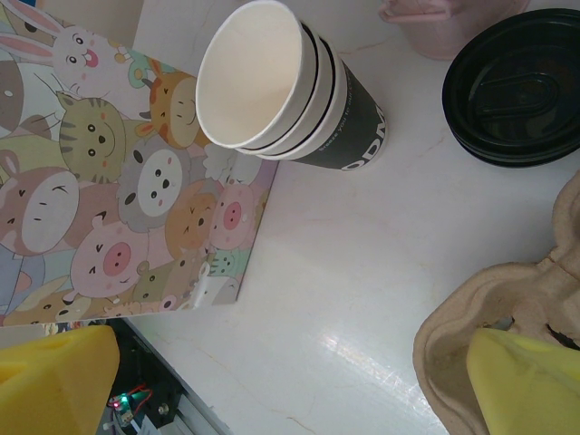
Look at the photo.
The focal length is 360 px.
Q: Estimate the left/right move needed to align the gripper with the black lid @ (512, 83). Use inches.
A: It comes to 5.6 inches right.
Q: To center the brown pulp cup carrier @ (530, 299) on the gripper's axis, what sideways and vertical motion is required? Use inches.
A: Move 5.6 inches right and 2.6 inches down.
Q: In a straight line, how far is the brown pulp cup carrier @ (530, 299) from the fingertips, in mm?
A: It measures 186 millimeters.
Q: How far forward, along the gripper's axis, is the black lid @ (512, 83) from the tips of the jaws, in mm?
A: 174 millimeters forward.
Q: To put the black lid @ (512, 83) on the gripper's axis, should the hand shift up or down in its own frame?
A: Move up.
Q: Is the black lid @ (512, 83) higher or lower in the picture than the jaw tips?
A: In the picture, the black lid @ (512, 83) appears higher than the jaw tips.
